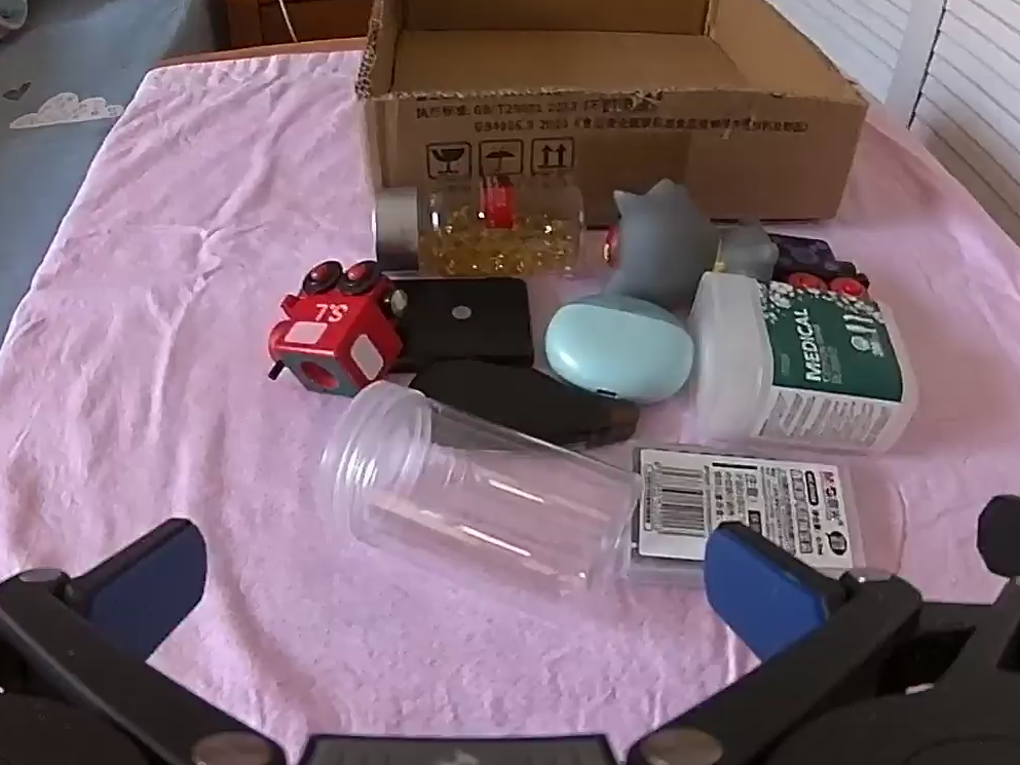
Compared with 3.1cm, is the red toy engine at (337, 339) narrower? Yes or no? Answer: no
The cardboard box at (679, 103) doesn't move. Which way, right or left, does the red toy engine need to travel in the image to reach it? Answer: right
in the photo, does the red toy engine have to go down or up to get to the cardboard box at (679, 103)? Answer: up
